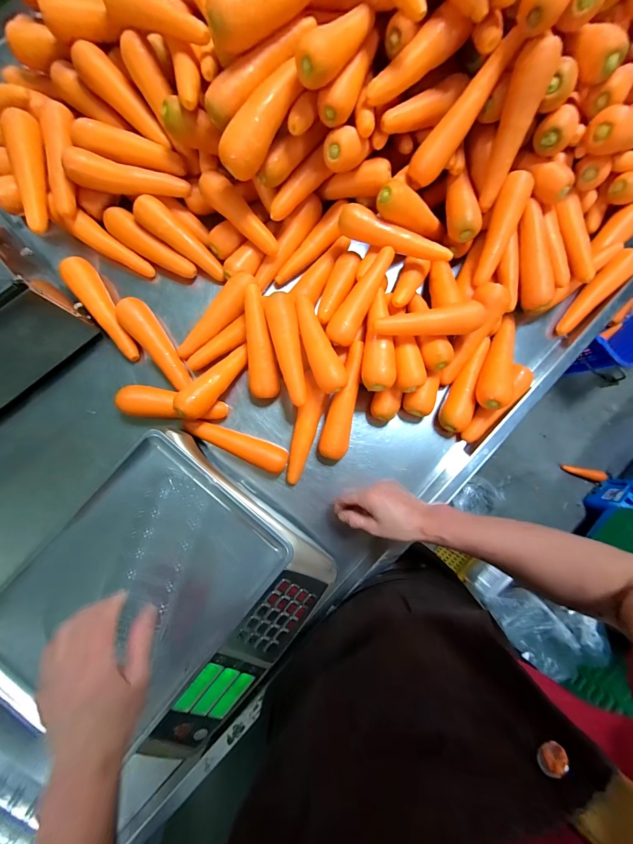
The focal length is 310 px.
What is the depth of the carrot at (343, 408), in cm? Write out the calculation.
Edge pixels: (358, 337), (329, 462)
Physical span ≈ 20.2 cm
Apparent span = √((358 − 329)² + (462 − 337)²) = 128 px
Depth = focal length × physical span / apparent span = 310 × 20.2 / 128 = 48.9 cm
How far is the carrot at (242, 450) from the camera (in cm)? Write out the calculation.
Edge pixels: (186, 421), (285, 467)
Physical span ≈ 17.1 cm
Apparent span = √((285 − 186)² + (467 − 421)²) = 109 px
Depth = focal length × physical span / apparent span = 310 × 17.1 / 109 = 48.6 cm
